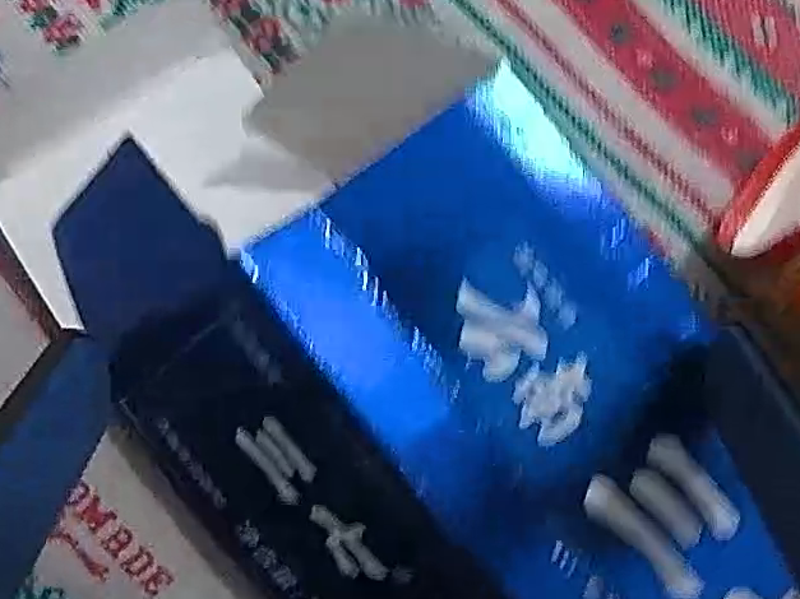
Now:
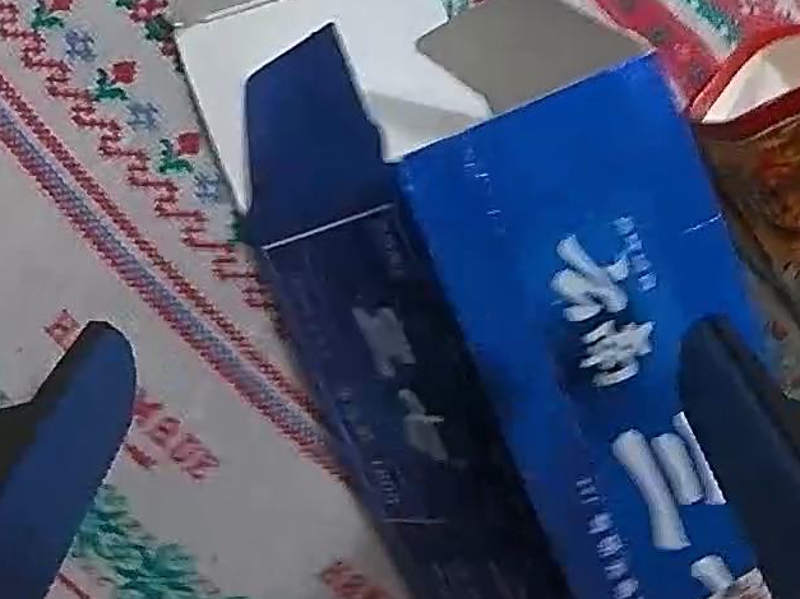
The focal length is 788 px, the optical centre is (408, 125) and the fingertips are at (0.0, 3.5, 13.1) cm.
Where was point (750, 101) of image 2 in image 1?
[788, 220]
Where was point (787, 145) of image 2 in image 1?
out of view
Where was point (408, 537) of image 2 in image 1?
out of view
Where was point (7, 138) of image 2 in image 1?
out of view
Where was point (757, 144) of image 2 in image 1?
[788, 277]
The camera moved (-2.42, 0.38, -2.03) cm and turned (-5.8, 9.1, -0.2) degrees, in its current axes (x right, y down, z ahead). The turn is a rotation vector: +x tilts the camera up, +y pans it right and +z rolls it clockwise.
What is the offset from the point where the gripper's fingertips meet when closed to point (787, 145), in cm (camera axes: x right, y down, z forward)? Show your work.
Same point in image 1: out of view, so can't triangulate
Depth ≈ 14.5 cm
Right of the camera ≈ 7.6 cm
Down from the camera ≈ 0.4 cm
Offset = (right, down, depth) − fingertips = (7.6, 0.4, 14.5) − (0.0, 3.5, 13.1) = (7.6, -3.1, 1.4) cm
Between the fingers? no
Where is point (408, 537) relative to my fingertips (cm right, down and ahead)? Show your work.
Same point in image 1: out of view, so can't triangulate
Depth ≈ 13.6 cm
Right of the camera ≈ 0.0 cm
Down from the camera ≈ 7.9 cm
Offset = (right, down, depth) − fingertips = (0.0, 7.9, 13.6) − (0.0, 3.5, 13.1) = (0.0, 4.4, 0.5) cm
Between the fingers? no
